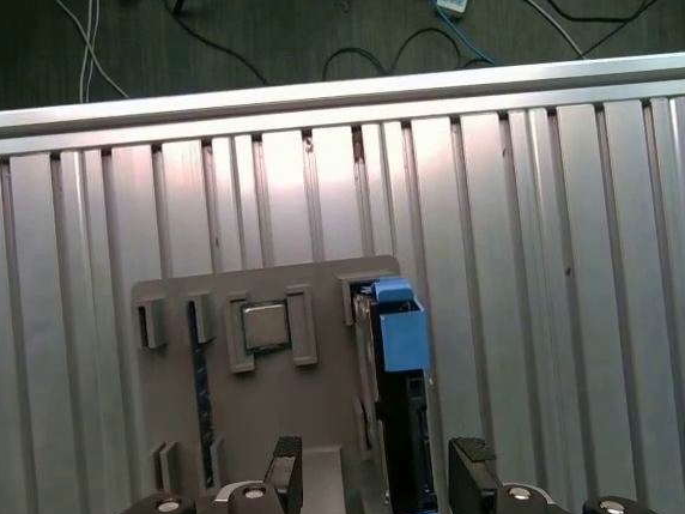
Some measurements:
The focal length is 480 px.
Operator: From the camera's point of view, is the point at [95, 457] more than 6 inches away? Write 1 for yes and 0 for no.
Robot: 1
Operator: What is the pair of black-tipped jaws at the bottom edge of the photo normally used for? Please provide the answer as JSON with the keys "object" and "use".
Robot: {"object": "gripper jaws", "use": "grasping and holding objects"}
Operator: Please report the distance between the lens and the point at [345, 150].
Robot: 14.9 inches
Operator: camera to the upright disk at [401, 428] distance pls
Robot: 8.6 inches
Operator: The point at [137, 128] and the upright disk at [401, 428]: distance?
Robot: 11.9 inches
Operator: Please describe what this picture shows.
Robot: The picture shows a grey fixture holding a small square chip and an upright black and silver component with a blue part, resting on a ridged metal surface, with gripper jaws at the bottom and cables on the dark floor beyond.
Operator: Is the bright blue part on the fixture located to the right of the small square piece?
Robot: Yes, the bright blue part is to the right of the small square piece.
